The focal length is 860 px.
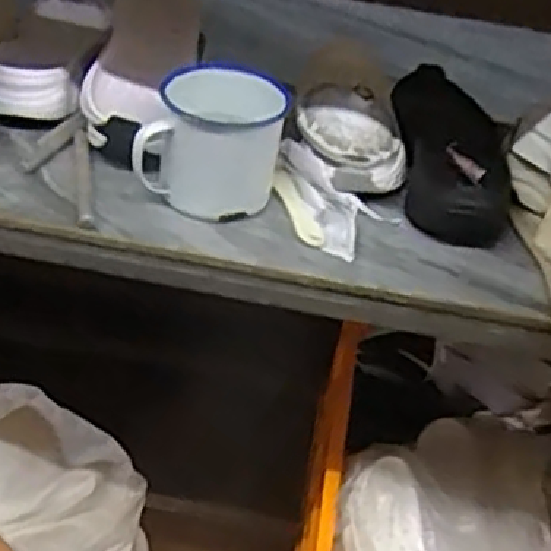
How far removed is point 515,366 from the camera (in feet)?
4.44

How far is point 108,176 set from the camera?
2.568ft

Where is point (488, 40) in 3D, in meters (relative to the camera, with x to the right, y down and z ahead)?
(0.270, -0.298, 1.157)

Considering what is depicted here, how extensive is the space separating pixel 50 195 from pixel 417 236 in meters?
0.32

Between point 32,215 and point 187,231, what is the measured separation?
132 millimetres

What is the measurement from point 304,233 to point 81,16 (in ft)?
1.46

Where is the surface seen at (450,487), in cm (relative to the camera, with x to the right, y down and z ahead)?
(22.2, 26.8, 109.3)

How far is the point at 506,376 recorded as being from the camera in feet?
4.46

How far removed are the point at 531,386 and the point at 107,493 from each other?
670mm

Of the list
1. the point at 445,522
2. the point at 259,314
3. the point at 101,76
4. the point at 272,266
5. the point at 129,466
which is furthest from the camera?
the point at 259,314

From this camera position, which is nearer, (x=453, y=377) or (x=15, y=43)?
(x=15, y=43)

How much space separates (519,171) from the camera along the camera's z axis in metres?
0.80

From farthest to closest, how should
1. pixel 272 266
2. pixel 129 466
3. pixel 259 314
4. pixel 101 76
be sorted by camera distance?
pixel 259 314 > pixel 129 466 > pixel 101 76 > pixel 272 266

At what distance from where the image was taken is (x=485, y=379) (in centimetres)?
136.2

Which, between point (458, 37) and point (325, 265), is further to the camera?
point (458, 37)

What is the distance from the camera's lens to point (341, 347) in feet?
4.21

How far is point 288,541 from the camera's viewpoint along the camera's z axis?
147.2 cm

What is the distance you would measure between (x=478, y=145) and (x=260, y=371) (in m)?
0.75

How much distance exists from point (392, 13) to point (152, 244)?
610 millimetres

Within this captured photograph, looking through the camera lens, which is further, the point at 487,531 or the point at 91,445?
the point at 91,445

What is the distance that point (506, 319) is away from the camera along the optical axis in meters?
0.71

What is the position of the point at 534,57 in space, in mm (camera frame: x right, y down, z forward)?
(317, -266, 1123)

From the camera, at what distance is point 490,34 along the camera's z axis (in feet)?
3.83
